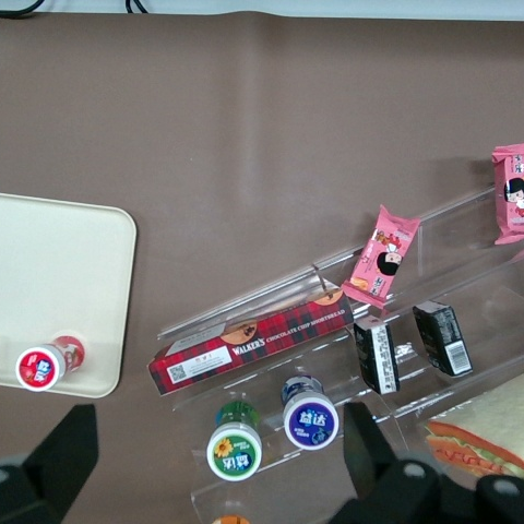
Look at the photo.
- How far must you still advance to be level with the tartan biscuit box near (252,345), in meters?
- 0.313 m.
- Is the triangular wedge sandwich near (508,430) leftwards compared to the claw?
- Nope.
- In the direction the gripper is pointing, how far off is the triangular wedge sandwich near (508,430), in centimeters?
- 19.4 cm.
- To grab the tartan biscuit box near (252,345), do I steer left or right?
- Right.
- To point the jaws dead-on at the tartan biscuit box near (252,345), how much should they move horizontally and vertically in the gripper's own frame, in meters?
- 0.011 m right, 0.081 m down.
